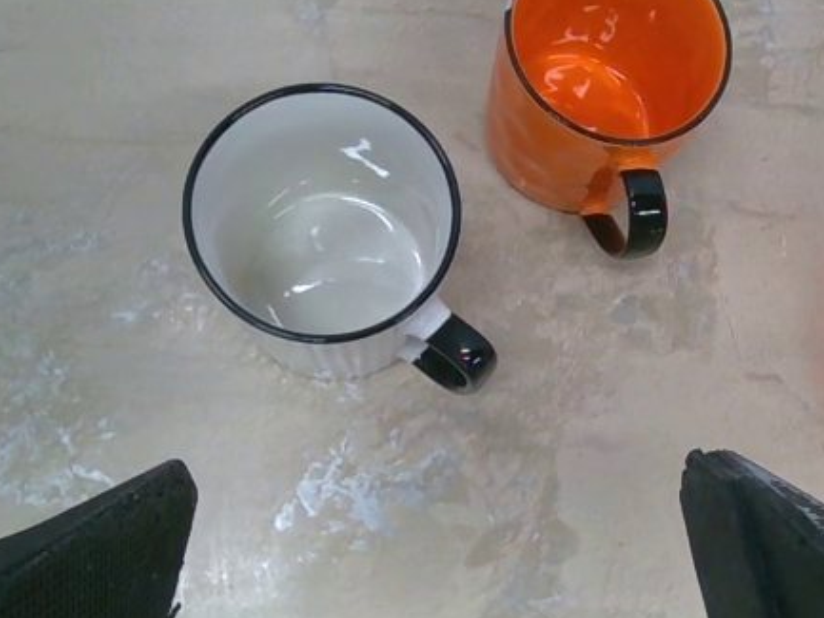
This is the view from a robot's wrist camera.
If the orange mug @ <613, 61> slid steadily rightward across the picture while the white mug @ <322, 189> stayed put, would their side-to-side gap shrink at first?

no

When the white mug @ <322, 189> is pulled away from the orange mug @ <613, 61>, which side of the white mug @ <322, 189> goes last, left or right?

right

